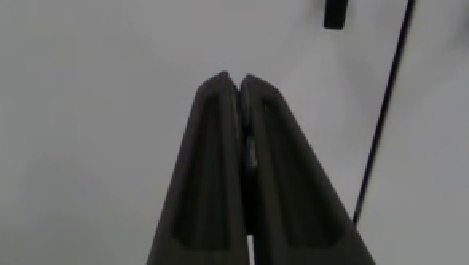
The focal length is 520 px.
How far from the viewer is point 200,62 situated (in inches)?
13.53

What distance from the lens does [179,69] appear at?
35.1cm

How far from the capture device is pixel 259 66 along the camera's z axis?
13.23 inches

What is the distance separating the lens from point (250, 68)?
0.338 metres
